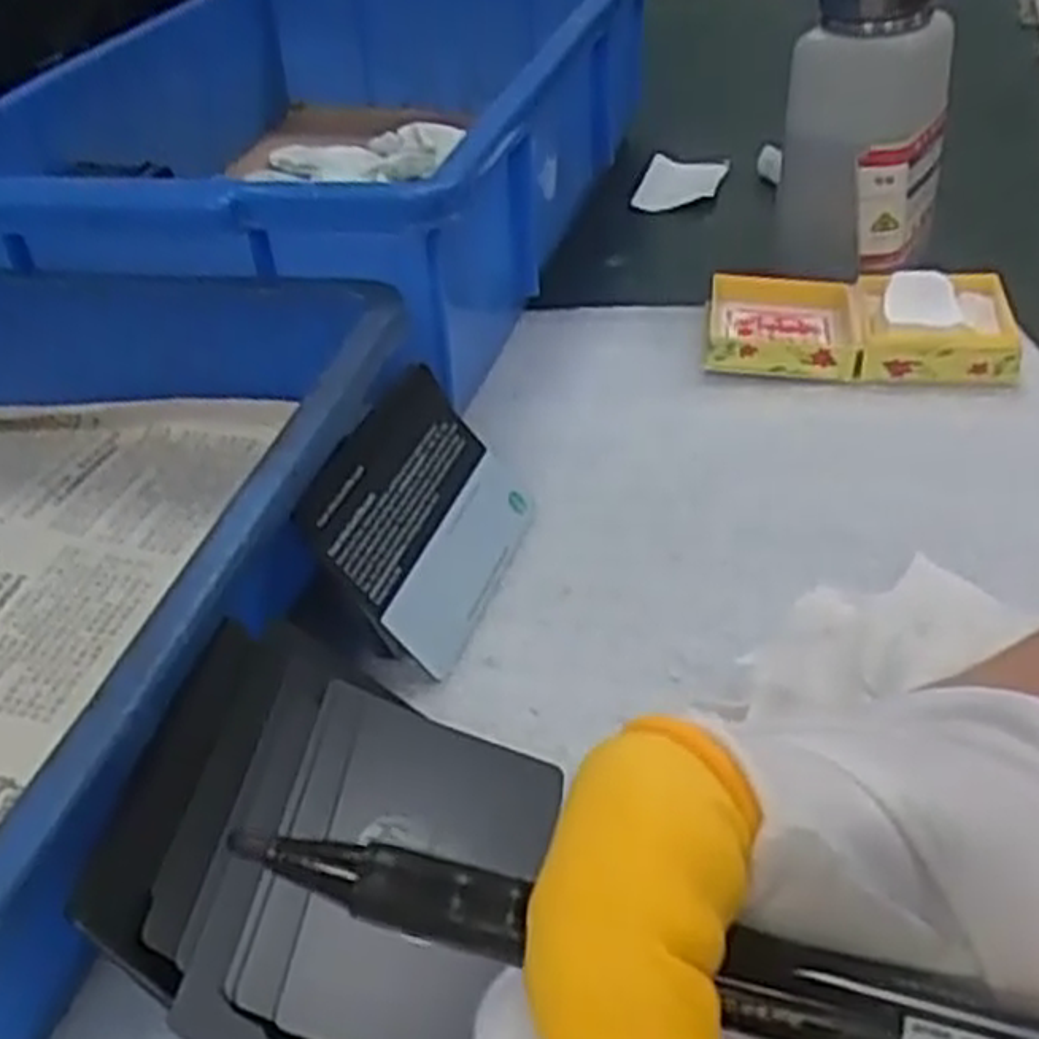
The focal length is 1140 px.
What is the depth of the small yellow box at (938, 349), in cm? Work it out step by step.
Edge pixels: (859, 329), (1020, 330)
Physical size ≈ 6.1 cm
Size in pixels = √((1020 − 859)² + (330 − 329)²) = 161 px
Distance = focal length × physical size ÷ size in pixels = 1140 × 6.1 ÷ 161 = 43.2 cm
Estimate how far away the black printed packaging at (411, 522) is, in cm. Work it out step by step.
Edge pixels: (421, 364), (438, 680)
Physical size ≈ 9.5 cm
Size in pixels = √((438 − 421)² + (680 − 364)²) = 316 px
Distance = focal length × physical size ÷ size in pixels = 1140 × 9.5 ÷ 316 = 34.3 cm
